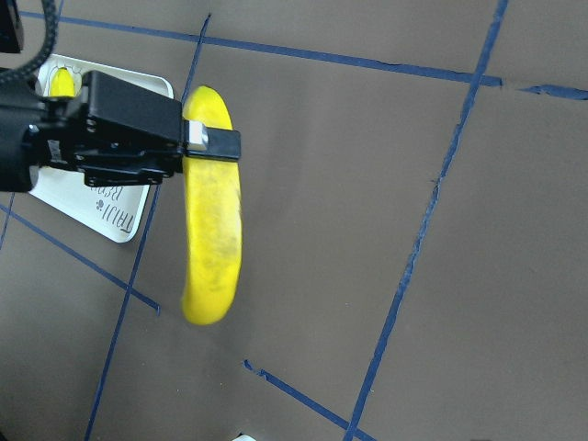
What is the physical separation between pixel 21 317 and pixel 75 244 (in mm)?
213

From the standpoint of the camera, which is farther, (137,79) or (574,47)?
(137,79)

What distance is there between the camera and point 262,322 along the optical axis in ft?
1.771

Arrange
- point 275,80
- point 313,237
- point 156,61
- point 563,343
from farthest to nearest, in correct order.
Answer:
point 156,61 > point 275,80 > point 313,237 > point 563,343

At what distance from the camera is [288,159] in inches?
21.15

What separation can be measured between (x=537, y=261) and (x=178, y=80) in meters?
0.538

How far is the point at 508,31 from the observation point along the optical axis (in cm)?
41.8

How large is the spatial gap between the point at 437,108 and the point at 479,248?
15.1cm

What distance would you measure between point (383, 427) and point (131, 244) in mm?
454

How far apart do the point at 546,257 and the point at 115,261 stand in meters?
0.604

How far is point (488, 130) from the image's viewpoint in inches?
16.59

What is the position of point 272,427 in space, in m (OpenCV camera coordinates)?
(-0.028, 0.256, 0.521)

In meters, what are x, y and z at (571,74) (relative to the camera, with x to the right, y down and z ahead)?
(0.254, -0.133, 0.389)

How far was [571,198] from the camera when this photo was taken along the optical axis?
38.2 cm

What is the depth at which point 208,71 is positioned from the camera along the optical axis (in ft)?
2.027

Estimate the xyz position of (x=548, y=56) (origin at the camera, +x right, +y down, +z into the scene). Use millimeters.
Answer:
(239, -153, 399)

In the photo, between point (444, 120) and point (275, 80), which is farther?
point (275, 80)

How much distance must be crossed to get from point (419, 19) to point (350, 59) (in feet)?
0.280

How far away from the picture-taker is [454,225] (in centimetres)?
43.1

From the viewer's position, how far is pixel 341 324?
0.485 metres

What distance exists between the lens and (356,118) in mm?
493

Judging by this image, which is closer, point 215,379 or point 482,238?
point 482,238

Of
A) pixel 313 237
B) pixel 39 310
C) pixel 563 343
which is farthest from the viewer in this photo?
pixel 39 310
